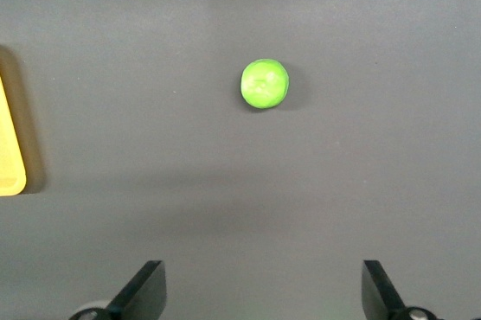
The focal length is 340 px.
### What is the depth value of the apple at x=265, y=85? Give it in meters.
0.476 meters

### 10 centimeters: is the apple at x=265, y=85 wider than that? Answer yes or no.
no

